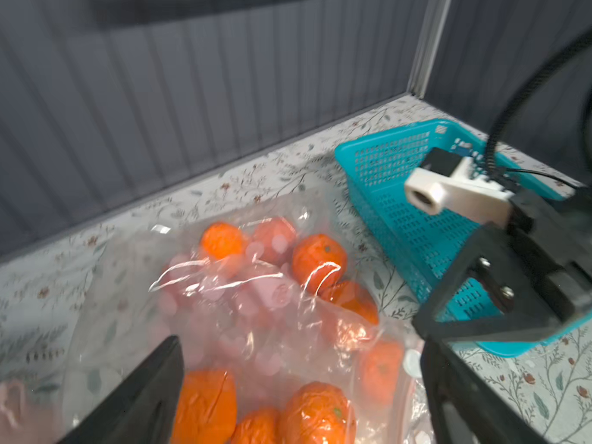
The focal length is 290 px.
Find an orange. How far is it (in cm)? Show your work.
Position in the image: (318, 419)
Opposite edges: (282, 412), (354, 412)
Size in pixels = 354 − 282 = 72 px
Real size ≈ 5.9 cm
Distance from the camera = focal length × real size / size in pixels = 290 × 5.9 / 72 = 23.8 cm
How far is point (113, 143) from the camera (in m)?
0.504
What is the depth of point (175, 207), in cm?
55.0
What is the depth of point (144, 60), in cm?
46.3
